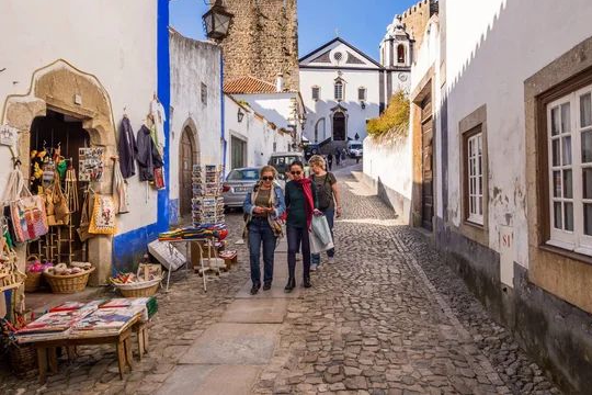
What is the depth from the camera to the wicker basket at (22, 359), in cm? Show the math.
Edge pixels: (22, 344), (22, 375)
True size across the line of sight ≈ 22.6 cm
Size in the image = 375 − 344 = 31 px
Focal length ≈ 480 px
Distance = focal length × true size ÷ size in the image = 480 × 22.6 ÷ 31 = 349.9 cm
